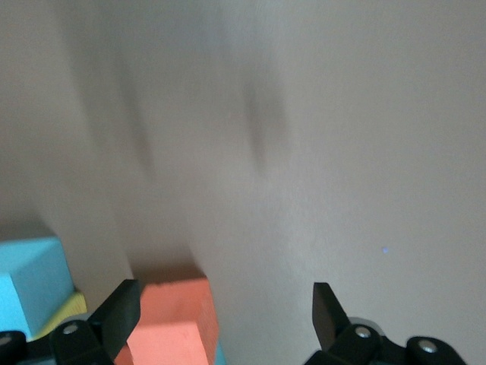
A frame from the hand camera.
To aim at the orange block seen at (x=176, y=331), where should the TCP go, across and up or down? Reply in plain English. 4.5 cm to the left and 5.9 cm down to line up with the orange block seen at (x=176, y=331).
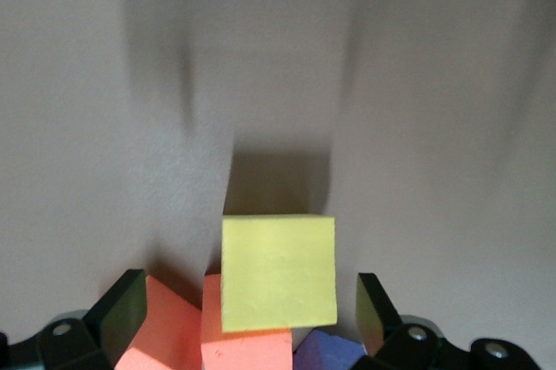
To aim at the yellow block seen at (x=278, y=257), where should the TCP go, across and up or down? Reply in plain English. 1.2 cm to the right and 0.2 cm up to line up with the yellow block seen at (x=278, y=257).
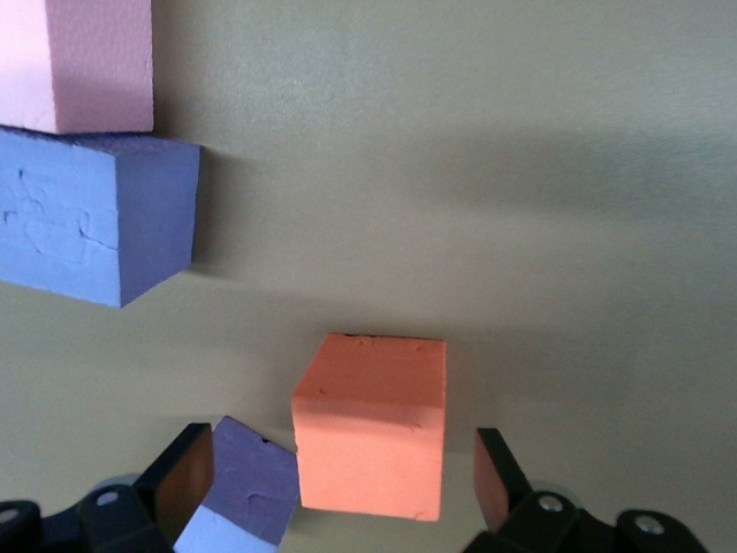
To aim at the purple block seen at (x=255, y=492), where should the TCP go, across and up or down? Reply in plain English. 5.1 cm to the left and 5.4 cm down to line up with the purple block seen at (x=255, y=492).
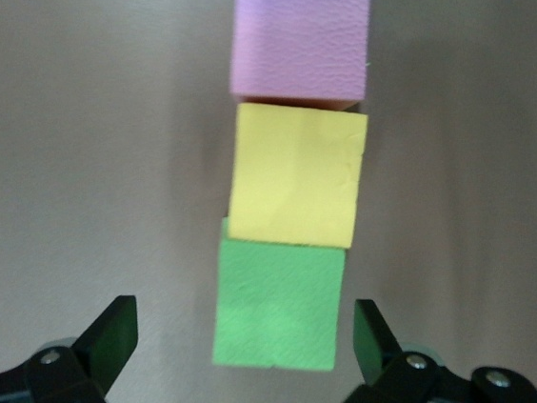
To aim at the yellow block seen at (x=297, y=154), where should the TCP go, across and up or down? Reply in plain English. 2.3 cm to the right and 7.2 cm up to line up with the yellow block seen at (x=297, y=154).
